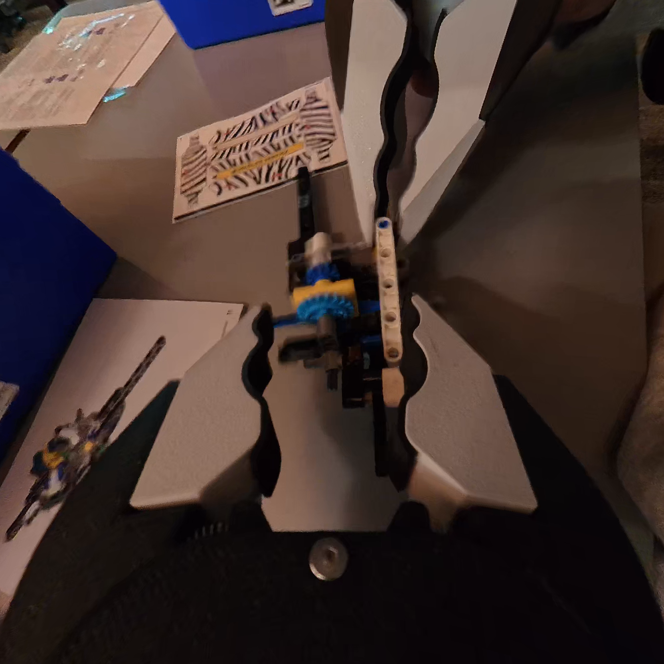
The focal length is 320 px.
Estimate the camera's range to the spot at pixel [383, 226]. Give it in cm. ~15.4 cm
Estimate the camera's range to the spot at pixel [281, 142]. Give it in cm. ~25.9 cm
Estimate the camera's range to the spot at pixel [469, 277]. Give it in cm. ~17.3 cm
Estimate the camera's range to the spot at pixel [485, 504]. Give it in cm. ~6.1 cm
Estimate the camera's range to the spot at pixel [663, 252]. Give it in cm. ~15.9 cm
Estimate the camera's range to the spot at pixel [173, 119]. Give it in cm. ~31.5 cm
